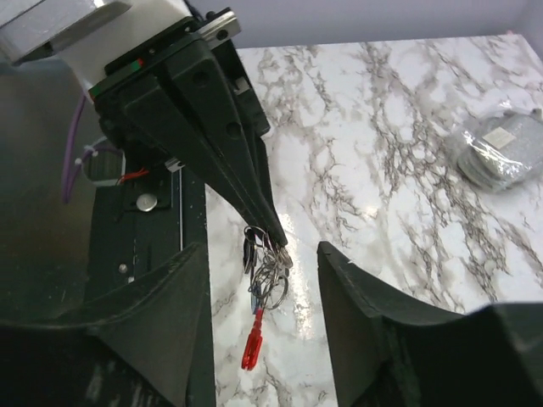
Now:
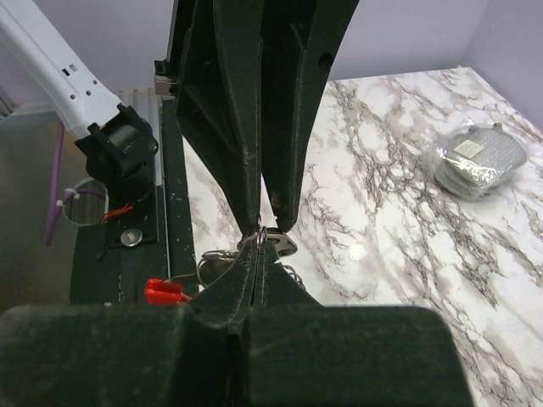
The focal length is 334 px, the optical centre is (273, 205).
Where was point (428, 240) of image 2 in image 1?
[439, 230]
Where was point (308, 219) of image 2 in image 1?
[321, 197]
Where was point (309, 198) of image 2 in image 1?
[324, 175]
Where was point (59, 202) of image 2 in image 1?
[78, 160]
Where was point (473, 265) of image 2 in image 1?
[479, 260]
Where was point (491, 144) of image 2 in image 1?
[525, 134]
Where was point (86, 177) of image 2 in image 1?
[104, 136]
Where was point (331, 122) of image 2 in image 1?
[357, 92]
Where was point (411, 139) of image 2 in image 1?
[440, 117]
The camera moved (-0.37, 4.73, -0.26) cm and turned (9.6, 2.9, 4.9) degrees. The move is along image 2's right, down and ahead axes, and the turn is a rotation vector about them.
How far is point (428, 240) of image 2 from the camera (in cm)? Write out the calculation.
In image 1: (439, 230)
Lens distortion: small
With the camera's turn undone = (439, 230) rotated by (-9.6, -2.9, -4.9) degrees = (426, 272)
Shift in y = 272 − 240 = 32 px
Pixels from centre = 272 − 205 = 67 px
Depth = (focal length × move down − pixels from centre × move ahead) ÷ shift = (334 × 4.73 − 67 × (-0.26)) ÷ 32 = (1579.82 − (-17.42)) ÷ 32 = 1597.24 ÷ 32 = 49.9 cm
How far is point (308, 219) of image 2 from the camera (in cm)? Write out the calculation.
In image 1: (321, 197)
Lens distortion: small
With the camera's turn undone = (321, 197) rotated by (-9.6, -2.9, -4.9) degrees = (306, 250)
Shift in y = 250 − 219 = 31 px
Pixels from centre = 250 − 205 = 45 px
Depth = (focal length × move down − pixels from centre × move ahead) ÷ shift = (334 × 4.73 − 45 × (-0.26)) ÷ 31 = (1579.82 − (-11.7)) ÷ 31 = 1591.52 ÷ 31 = 51.3 cm
